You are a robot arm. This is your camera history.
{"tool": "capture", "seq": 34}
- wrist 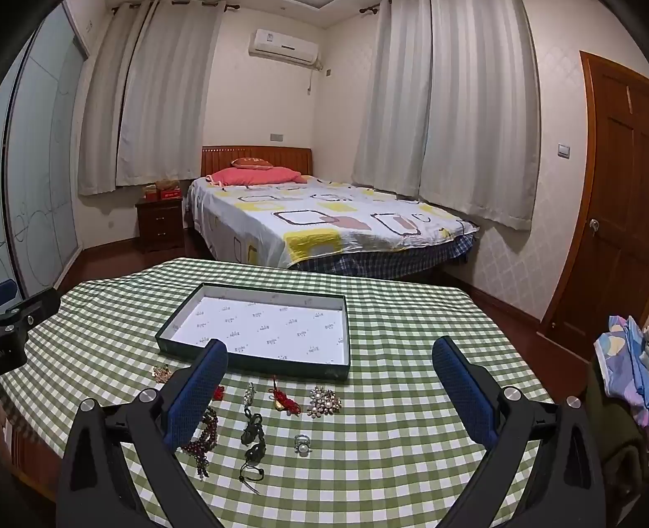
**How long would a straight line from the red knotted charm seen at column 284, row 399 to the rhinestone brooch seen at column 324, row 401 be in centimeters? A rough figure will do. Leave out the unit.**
5

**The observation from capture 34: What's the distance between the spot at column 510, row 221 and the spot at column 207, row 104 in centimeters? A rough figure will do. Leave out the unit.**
297

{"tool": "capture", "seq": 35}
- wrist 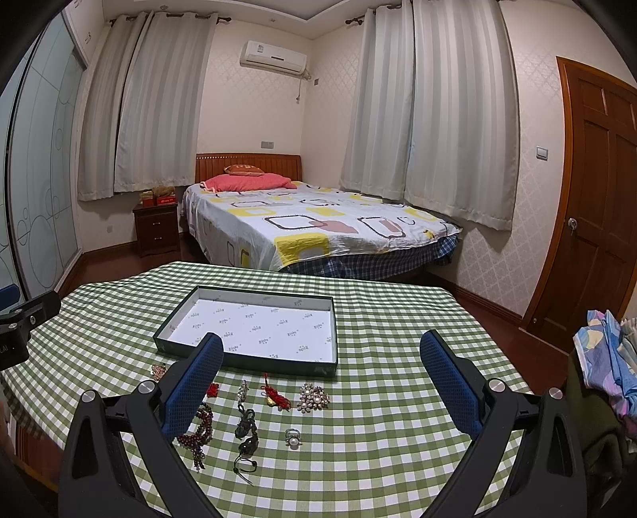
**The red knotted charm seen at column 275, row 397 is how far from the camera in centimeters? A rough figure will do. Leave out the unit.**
31

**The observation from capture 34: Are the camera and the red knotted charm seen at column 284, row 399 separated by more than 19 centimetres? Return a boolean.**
True

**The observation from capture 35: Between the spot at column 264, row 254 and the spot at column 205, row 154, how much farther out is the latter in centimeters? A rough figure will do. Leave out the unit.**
143

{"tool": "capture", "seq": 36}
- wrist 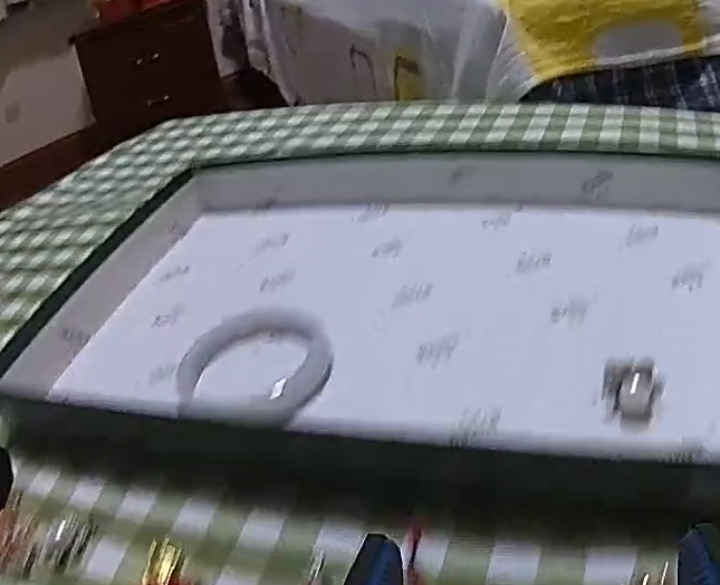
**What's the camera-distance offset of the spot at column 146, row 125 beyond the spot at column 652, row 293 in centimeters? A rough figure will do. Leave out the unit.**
195

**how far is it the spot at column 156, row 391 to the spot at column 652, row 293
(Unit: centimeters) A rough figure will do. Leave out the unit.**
23

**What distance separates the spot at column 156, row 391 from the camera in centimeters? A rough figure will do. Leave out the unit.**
30

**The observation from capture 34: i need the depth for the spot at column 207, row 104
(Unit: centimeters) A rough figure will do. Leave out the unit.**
212

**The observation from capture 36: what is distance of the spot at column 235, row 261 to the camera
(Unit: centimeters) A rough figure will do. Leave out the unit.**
39

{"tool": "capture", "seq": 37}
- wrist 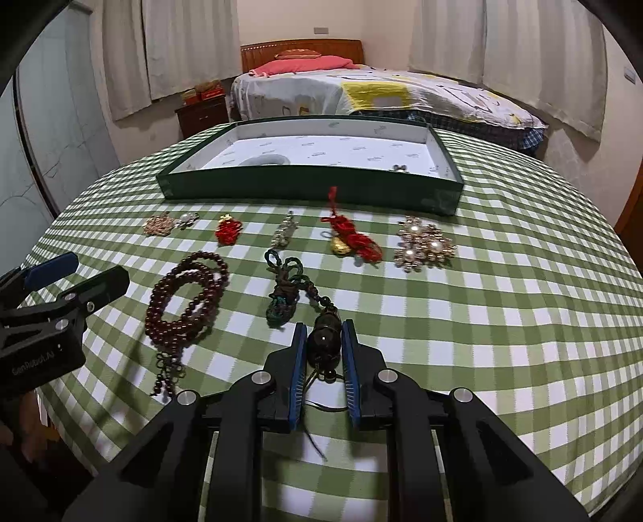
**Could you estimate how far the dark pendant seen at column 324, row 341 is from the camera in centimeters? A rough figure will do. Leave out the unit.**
11

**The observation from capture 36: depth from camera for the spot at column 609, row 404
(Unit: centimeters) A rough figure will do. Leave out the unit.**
23

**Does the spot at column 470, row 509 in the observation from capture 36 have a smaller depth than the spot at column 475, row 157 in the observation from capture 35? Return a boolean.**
True

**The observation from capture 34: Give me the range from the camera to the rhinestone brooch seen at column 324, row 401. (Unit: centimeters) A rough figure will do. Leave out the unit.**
31

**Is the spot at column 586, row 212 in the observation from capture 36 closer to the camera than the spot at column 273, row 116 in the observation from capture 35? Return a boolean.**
True

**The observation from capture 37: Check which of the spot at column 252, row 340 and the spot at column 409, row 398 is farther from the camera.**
spot at column 252, row 340

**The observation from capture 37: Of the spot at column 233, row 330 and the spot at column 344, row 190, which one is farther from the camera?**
spot at column 344, row 190

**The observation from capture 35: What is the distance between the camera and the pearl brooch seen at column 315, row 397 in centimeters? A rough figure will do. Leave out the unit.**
32

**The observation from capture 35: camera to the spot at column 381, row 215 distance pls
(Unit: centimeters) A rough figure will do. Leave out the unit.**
143

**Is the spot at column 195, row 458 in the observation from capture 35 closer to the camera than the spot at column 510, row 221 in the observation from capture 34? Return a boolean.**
True

